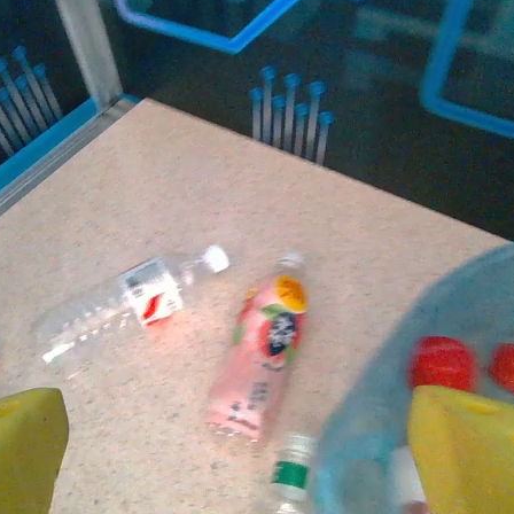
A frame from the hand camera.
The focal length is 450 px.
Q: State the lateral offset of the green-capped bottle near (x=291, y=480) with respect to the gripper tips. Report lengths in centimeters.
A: Right by 5.1 cm
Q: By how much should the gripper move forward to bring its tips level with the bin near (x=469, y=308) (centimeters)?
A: 13.4 cm
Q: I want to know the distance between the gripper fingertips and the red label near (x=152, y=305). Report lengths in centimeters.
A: 40.6 cm
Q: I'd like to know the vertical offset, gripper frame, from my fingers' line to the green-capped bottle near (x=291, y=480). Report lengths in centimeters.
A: Down by 27.8 cm
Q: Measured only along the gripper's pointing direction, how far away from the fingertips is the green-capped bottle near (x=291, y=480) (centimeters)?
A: 18.5 cm
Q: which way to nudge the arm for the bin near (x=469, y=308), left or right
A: Right
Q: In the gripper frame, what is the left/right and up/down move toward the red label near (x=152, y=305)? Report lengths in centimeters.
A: Left by 8.8 cm, then down by 20.5 cm
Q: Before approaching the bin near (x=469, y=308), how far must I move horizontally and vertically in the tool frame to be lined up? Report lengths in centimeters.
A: Right by 12.8 cm, then down by 6.6 cm
